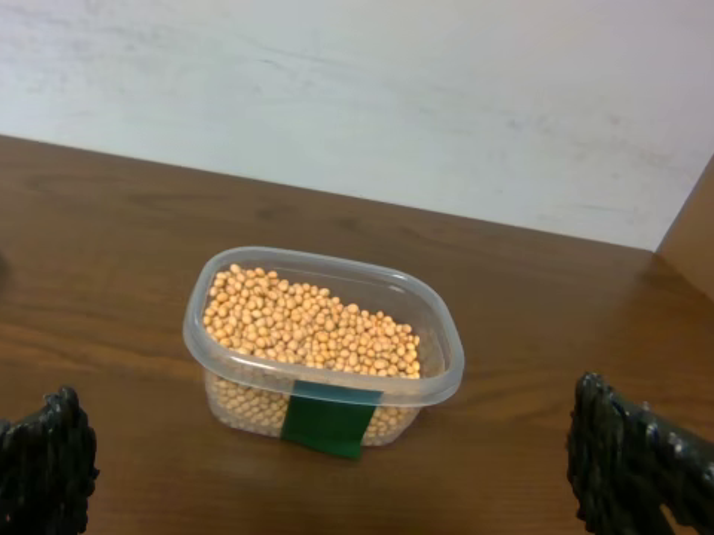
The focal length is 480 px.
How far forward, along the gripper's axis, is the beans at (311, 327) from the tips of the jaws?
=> Still 0.183 m.
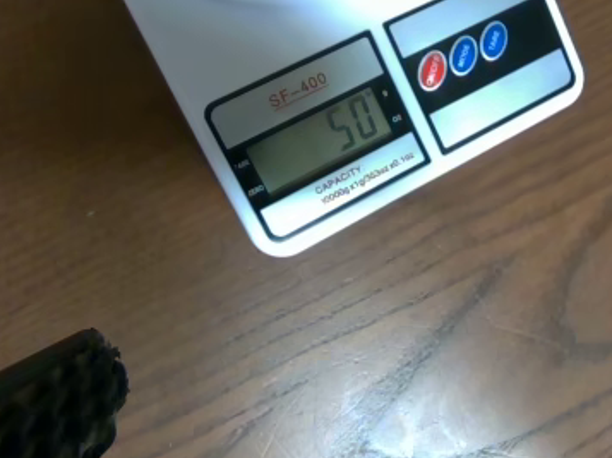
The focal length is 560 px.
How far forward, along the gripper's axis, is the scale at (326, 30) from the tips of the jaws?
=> Still 0.135 m.
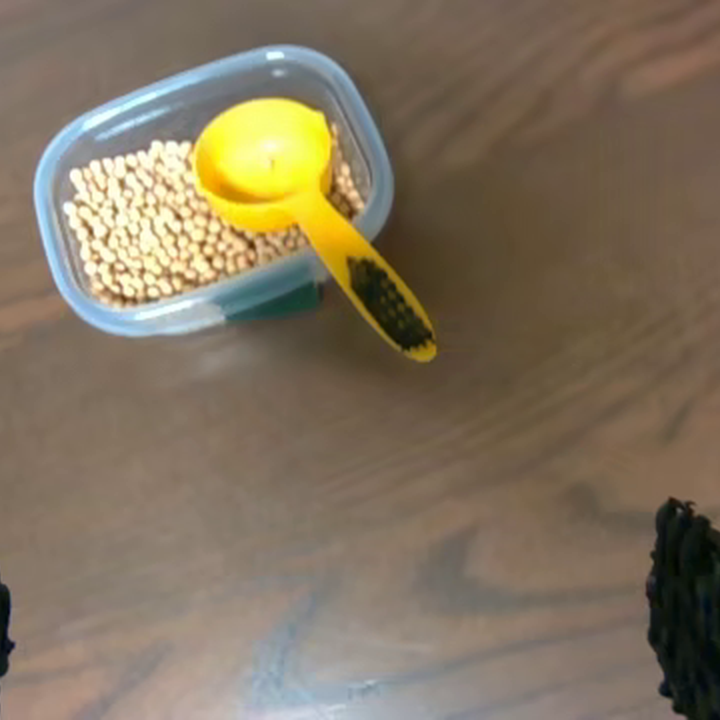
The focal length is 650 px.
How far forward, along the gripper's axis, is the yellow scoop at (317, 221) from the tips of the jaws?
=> Still 0.206 m.
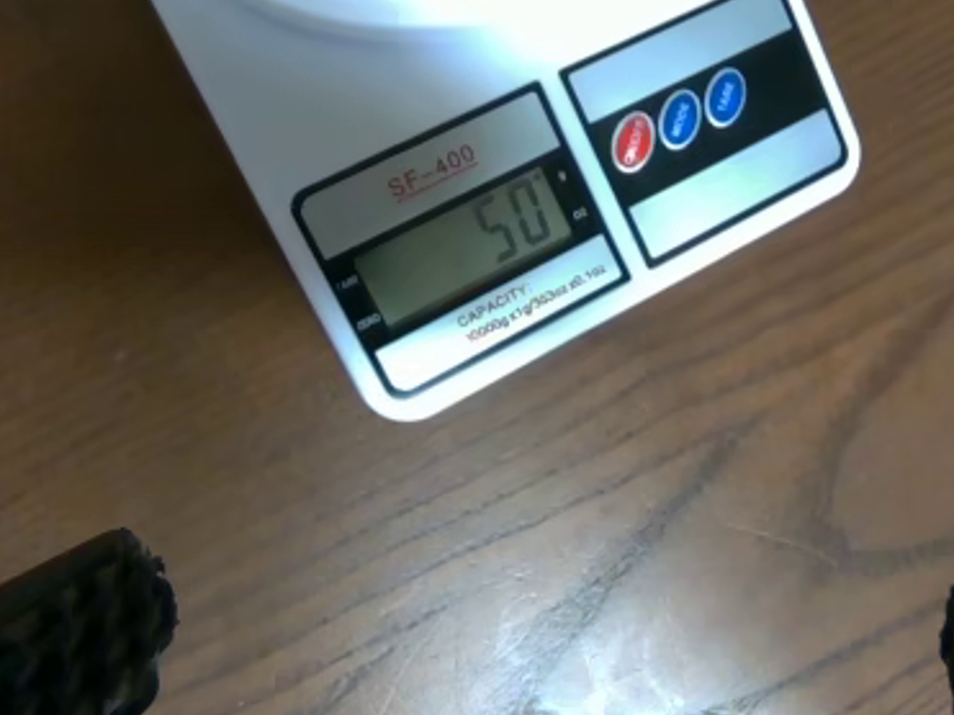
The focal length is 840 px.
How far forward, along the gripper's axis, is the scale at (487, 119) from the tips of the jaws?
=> Still 0.132 m.
